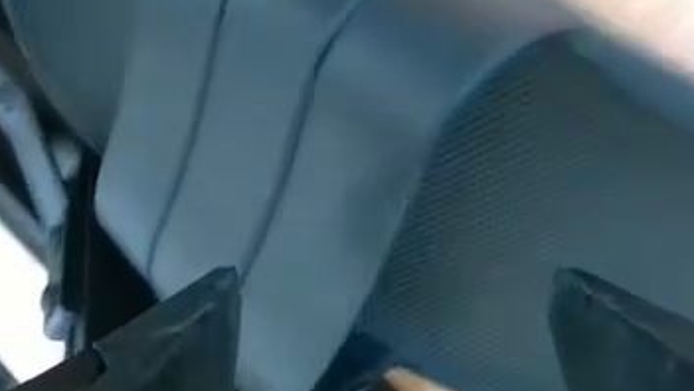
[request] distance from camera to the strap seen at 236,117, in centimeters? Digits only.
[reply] 12.3
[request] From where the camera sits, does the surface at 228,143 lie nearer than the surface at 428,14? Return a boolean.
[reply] False
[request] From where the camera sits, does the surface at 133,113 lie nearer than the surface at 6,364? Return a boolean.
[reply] True
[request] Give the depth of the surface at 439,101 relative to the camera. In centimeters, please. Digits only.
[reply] 9.9
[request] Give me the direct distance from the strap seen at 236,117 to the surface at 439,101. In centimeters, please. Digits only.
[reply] 4.3
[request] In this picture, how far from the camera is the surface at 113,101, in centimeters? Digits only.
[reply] 17.0
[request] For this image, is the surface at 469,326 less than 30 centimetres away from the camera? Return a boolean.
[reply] True
